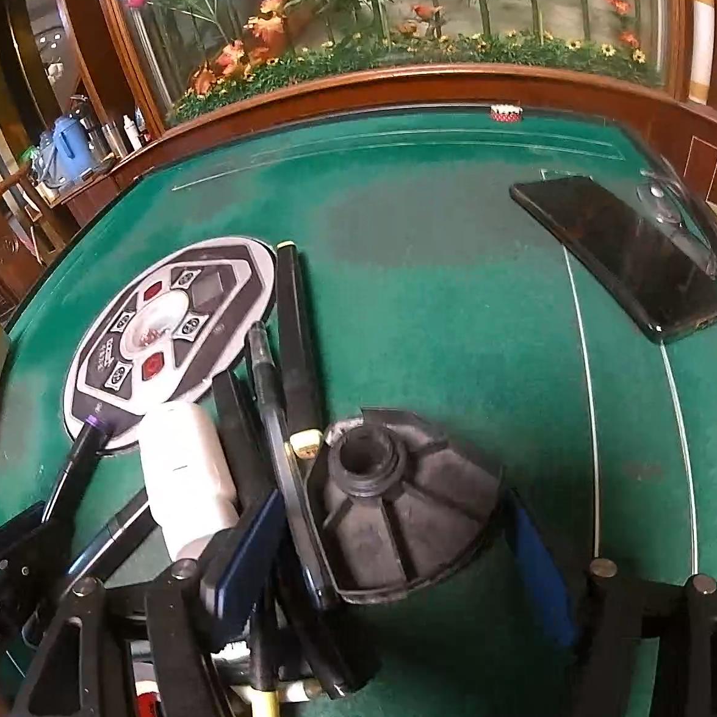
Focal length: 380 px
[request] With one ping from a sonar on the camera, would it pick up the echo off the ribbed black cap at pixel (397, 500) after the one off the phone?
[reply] No.
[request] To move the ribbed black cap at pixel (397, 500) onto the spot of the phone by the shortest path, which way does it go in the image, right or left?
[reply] Right.
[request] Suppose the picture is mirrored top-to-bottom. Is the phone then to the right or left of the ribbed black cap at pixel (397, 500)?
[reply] Right.
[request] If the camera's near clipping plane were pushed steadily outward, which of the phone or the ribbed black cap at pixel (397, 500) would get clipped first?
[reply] The ribbed black cap.
